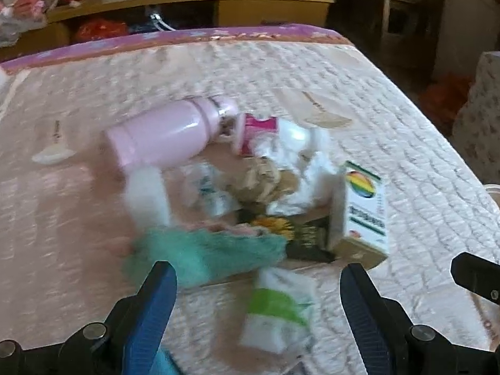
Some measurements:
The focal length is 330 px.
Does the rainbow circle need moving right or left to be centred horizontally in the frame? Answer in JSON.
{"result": "left"}
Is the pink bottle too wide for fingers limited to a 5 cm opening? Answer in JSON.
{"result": true}
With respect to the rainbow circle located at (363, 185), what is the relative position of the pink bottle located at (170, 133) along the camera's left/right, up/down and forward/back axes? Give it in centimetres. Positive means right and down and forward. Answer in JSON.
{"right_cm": -20, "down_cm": -5, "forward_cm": 1}
